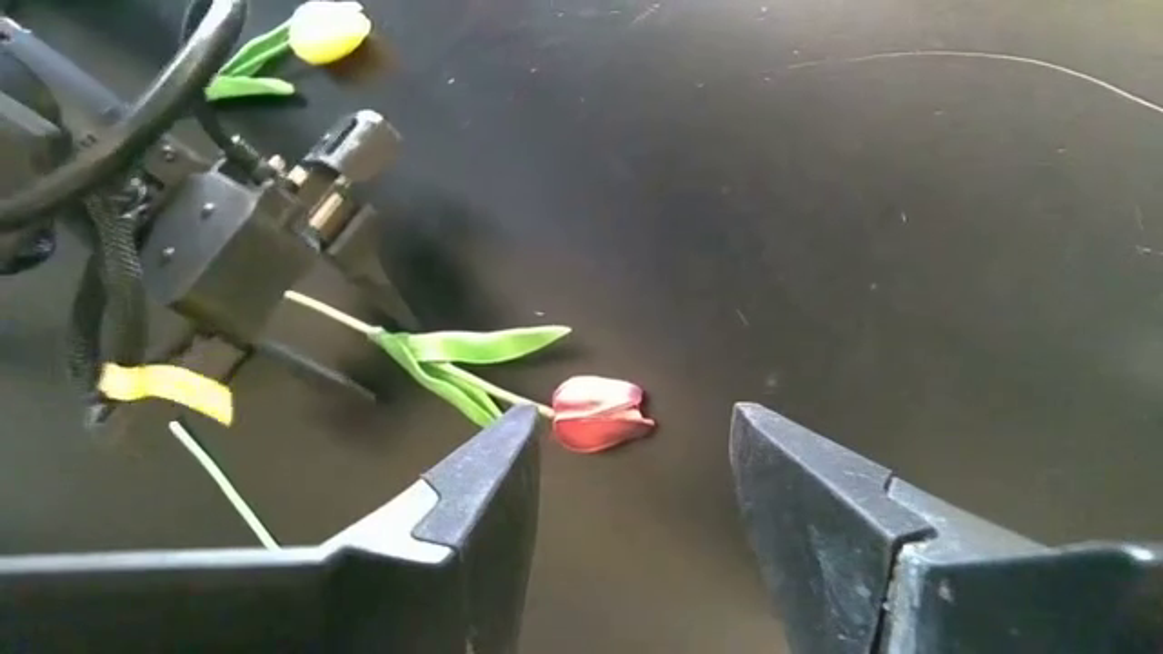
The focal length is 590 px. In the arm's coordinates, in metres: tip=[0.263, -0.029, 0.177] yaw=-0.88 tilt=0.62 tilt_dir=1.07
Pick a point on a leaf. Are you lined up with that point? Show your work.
Leaf: at (478, 347)
Spot straight below the gripper: (713, 444)
Error right in the picture: about -0.113 m
Error up in the picture: about 0.048 m
Picture right, in the arm's axes = (cos(yaw), sin(yaw)) = (cos(-0.88), sin(-0.88)) = (0.637, -0.771)
Picture up, in the arm's axes = (-sin(yaw), cos(yaw)) = (0.771, 0.637)
Move = error right * picture right + error up * picture up = -0.113 * (0.637, -0.771) + 0.048 * (0.771, 0.637) = (-0.035, 0.118) m
Target = tip + move = (0.263, -0.029) + (-0.035, 0.118) = (0.228, 0.089) m
Distance to move = sqrt((-0.035)^2 + 0.118^2) = 0.123 m
Lined up (within 0.02 m)? 0.123 >= 0.02, so no
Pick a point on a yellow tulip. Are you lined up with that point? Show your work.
Yellow tulip: at (333, 37)
Spot straight below the gripper: (713, 444)
Error right in the picture: about -0.223 m
Error up in the picture: about 0.253 m
Picture right, in the arm's axes = (cos(yaw), sin(yaw)) = (cos(-0.88), sin(-0.88)) = (0.637, -0.771)
Picture up, in the arm's axes = (-sin(yaw), cos(yaw)) = (0.771, 0.637)
Move = error right * picture right + error up * picture up = -0.223 * (0.637, -0.771) + 0.253 * (0.771, 0.637) = (0.053, 0.333) m
Target = tip + move = (0.263, -0.029) + (0.053, 0.333) = (0.316, 0.304) m
Distance to move = sqrt(0.053^2 + 0.333^2) = 0.337 m
Lined up (within 0.02 m)? 0.337 >= 0.02, so no
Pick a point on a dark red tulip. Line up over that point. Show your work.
Dark red tulip: at (600, 420)
Spot straight below the gripper: (713, 444)
Error right in the picture: about -0.049 m
Error up in the picture: about 0.010 m
Picture right, in the arm's axes = (cos(yaw), sin(yaw)) = (cos(-0.88), sin(-0.88)) = (0.637, -0.771)
Picture up, in the arm's axes = (-sin(yaw), cos(yaw)) = (0.771, 0.637)
Move = error right * picture right + error up * picture up = -0.049 * (0.637, -0.771) + 0.010 * (0.771, 0.637) = (-0.024, 0.044) m
Target = tip + move = (0.263, -0.029) + (-0.024, 0.044) = (0.239, 0.015) m
Distance to move = sqrt((-0.024)^2 + 0.044^2) = 0.050 m
Lined up already (within 0.02 m)? 0.050 >= 0.02, so no
